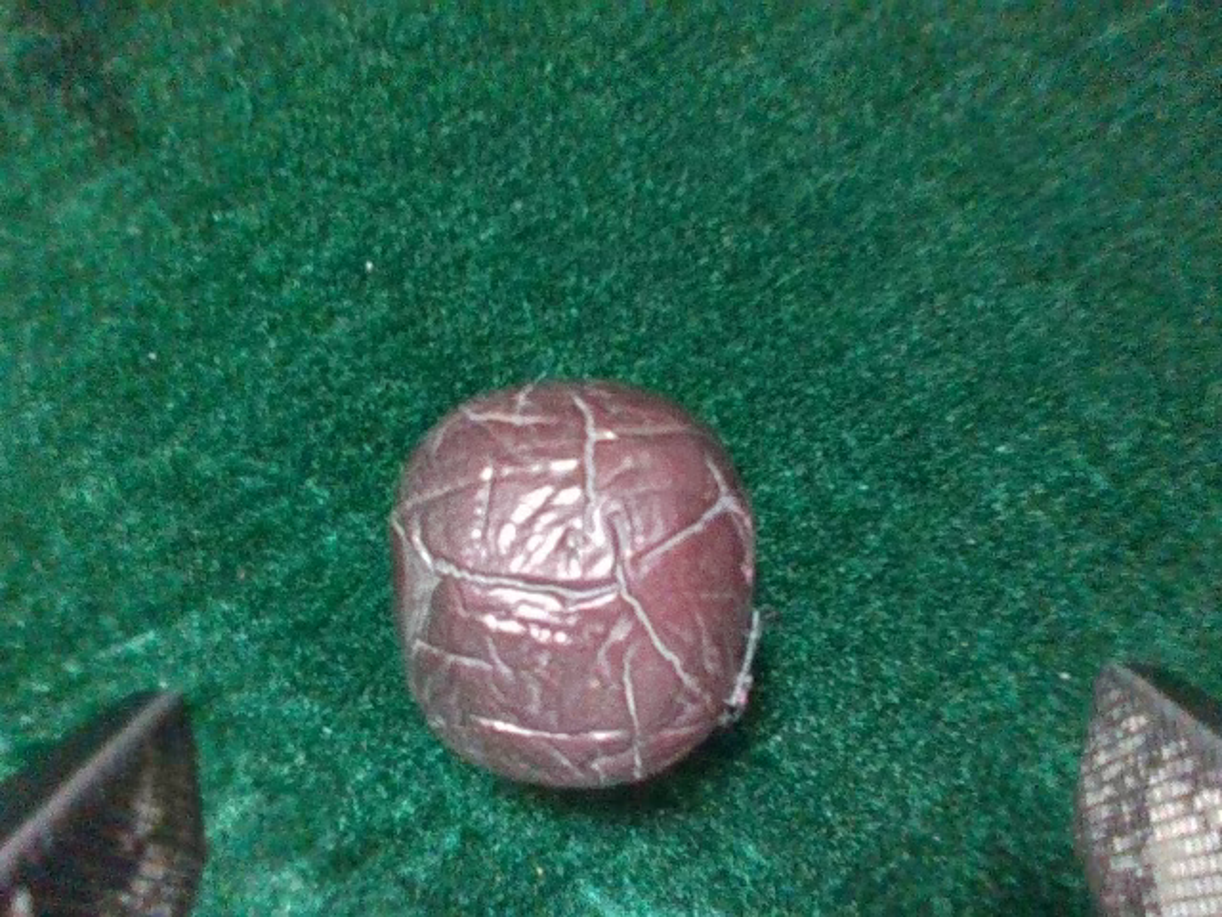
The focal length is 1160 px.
**Question:** Compared with the right side of the image, does the left side show less or more of the green cloth @ column 905, row 239?
**Answer:** less

**Question:** When the green cloth @ column 905, row 239 is dragged toward the photo's centre, which side of it leads, left or right?
**Answer:** left

